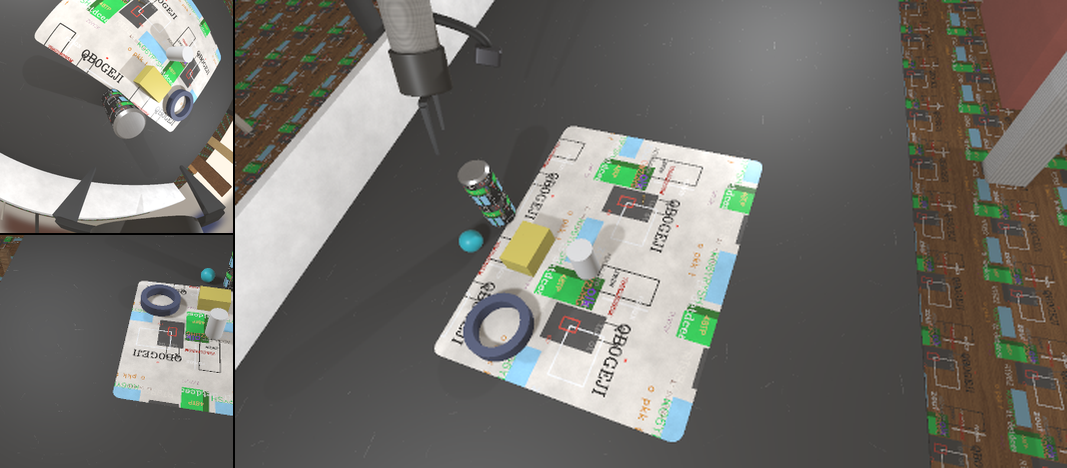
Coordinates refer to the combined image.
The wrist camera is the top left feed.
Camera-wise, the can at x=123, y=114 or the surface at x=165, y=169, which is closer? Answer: The can at x=123, y=114 is closer to the camera.
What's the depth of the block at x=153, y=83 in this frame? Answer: Approximately 25.3cm.
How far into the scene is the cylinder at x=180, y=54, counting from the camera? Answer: Around 21.4cm.
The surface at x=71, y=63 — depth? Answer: Close to 22.5cm.
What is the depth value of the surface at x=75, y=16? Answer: Roughly 17.7cm from the viewpoint.
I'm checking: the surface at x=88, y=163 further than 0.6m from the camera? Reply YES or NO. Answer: NO.
